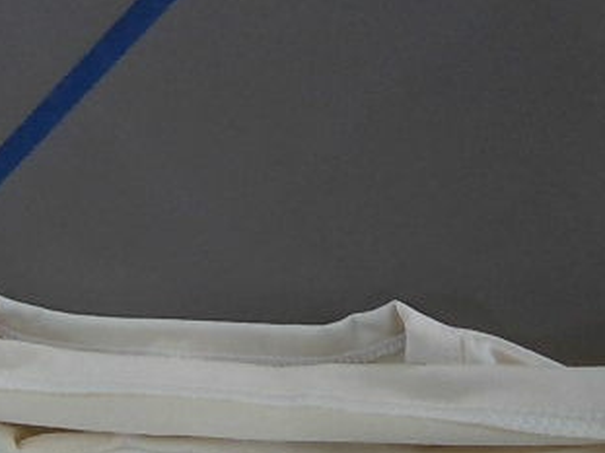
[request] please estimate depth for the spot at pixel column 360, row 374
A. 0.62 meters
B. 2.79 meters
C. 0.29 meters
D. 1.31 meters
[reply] C
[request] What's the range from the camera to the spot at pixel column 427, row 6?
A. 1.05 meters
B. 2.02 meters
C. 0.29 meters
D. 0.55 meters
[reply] C
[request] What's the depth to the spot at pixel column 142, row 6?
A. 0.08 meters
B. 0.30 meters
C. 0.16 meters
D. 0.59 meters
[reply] B
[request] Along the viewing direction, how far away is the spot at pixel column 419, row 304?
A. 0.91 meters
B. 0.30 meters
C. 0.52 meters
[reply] B
